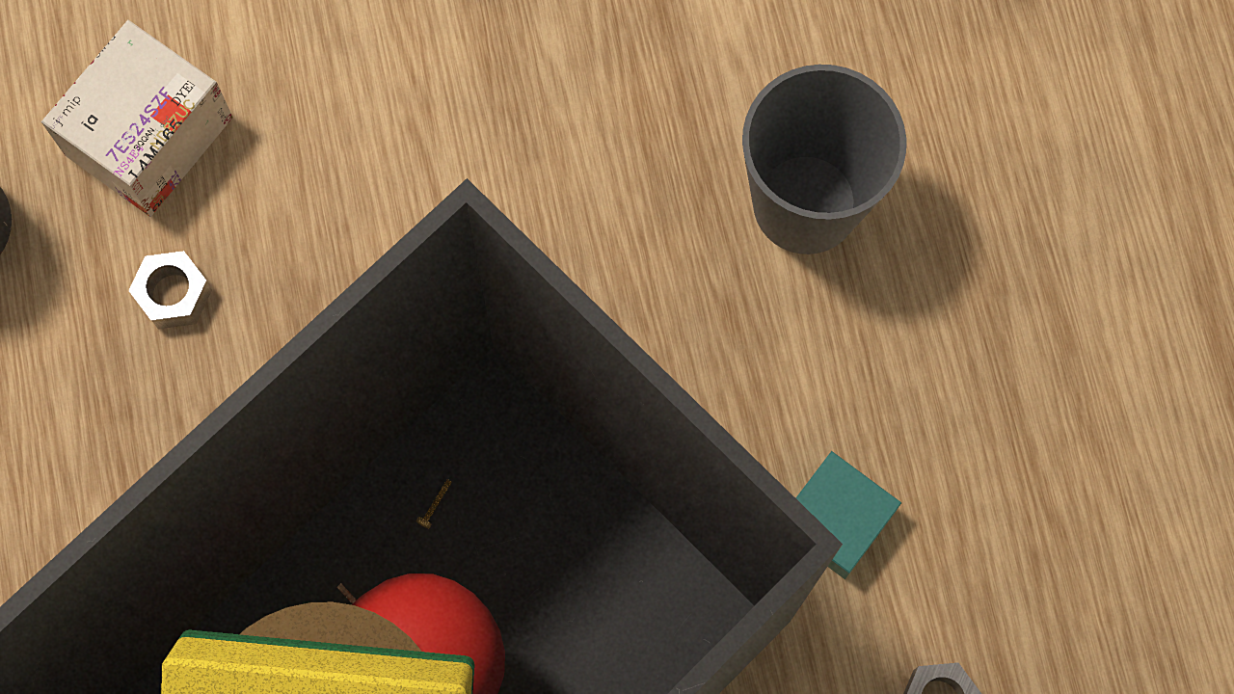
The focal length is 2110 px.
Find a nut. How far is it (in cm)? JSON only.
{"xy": [160, 271], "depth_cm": 101.8}
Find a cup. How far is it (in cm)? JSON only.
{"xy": [820, 154], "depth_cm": 103.9}
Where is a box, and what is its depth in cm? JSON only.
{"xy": [138, 118], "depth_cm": 99.8}
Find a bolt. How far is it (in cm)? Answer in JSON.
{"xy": [434, 506], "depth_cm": 99.3}
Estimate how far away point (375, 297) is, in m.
0.810
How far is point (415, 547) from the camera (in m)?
0.993
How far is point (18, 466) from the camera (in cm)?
100.4
